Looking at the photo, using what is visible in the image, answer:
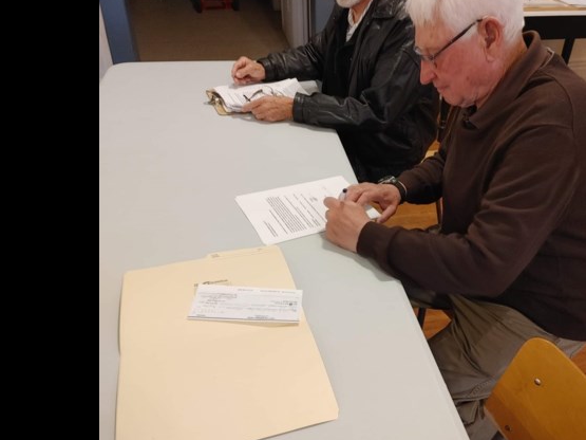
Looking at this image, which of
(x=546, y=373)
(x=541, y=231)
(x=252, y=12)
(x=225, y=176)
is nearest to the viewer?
(x=546, y=373)

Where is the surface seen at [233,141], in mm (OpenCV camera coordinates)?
(-165, -221, 1560)

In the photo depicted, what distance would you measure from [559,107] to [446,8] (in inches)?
11.4

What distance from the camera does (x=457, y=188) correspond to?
3.84 ft

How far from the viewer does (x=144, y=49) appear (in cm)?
454

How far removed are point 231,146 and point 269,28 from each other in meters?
3.68

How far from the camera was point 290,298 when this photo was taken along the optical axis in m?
0.94

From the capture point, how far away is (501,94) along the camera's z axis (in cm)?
104

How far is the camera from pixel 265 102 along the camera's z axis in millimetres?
1662

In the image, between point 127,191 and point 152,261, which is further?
point 127,191

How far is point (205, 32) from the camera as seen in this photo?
485 cm

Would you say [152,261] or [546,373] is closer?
[546,373]

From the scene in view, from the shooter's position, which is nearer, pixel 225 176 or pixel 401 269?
pixel 401 269

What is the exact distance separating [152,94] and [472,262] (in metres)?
1.31

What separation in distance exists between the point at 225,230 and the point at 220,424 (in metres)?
0.50

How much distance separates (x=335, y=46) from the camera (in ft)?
6.34

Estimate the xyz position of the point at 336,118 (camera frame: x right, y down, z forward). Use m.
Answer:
(0.13, -0.30, 1.61)

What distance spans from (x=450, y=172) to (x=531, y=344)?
526 mm

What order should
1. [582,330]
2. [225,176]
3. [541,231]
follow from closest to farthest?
[541,231] < [582,330] < [225,176]

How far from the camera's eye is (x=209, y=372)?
82 centimetres

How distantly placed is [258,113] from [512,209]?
930 mm

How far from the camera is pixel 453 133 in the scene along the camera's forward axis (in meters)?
1.31

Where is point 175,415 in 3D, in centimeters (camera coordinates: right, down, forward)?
(-16, 27, 76)
